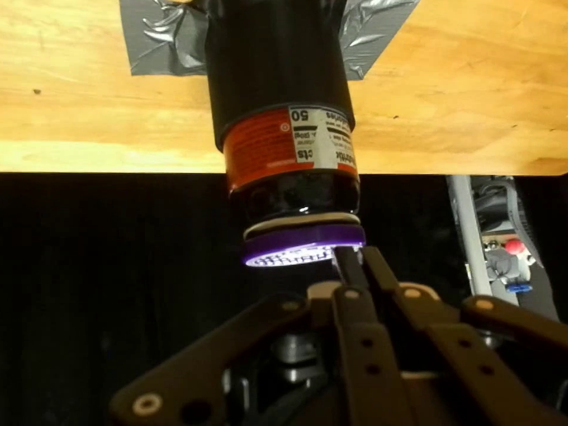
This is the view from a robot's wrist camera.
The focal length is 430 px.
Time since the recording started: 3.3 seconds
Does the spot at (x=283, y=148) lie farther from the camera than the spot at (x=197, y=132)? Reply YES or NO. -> NO
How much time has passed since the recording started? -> 3.3 seconds have passed since the recording started.
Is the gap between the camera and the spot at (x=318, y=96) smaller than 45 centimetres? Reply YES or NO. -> YES
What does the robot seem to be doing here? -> Gripping or twisting a jar's lid
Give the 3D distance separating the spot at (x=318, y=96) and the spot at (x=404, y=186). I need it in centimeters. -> approx. 72.8 centimetres
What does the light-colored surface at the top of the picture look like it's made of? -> It looks like it's made of wood.
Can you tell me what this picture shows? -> A dark robot gripper reaches toward the purple lid of a jar with a red and white label, which sticks out from a black holder near a wooden surface with silver tape.
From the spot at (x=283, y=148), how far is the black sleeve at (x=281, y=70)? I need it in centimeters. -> approx. 4.1 centimetres
